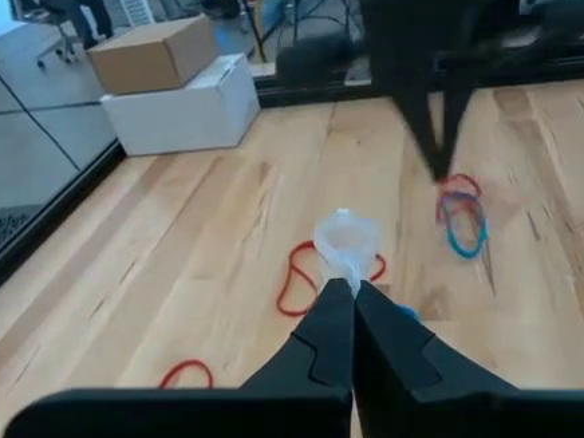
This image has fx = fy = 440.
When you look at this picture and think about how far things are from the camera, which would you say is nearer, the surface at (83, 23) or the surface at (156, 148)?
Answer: the surface at (156, 148)
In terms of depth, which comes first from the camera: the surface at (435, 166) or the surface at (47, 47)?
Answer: the surface at (435, 166)
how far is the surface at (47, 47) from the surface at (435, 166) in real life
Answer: 5103 millimeters
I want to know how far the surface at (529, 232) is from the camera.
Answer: 319 millimeters
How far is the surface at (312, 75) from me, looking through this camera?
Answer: 264 millimeters
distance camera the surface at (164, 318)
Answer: 334 millimeters
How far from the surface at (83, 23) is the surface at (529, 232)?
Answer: 4281 millimeters
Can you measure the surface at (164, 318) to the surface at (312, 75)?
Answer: 209 millimeters
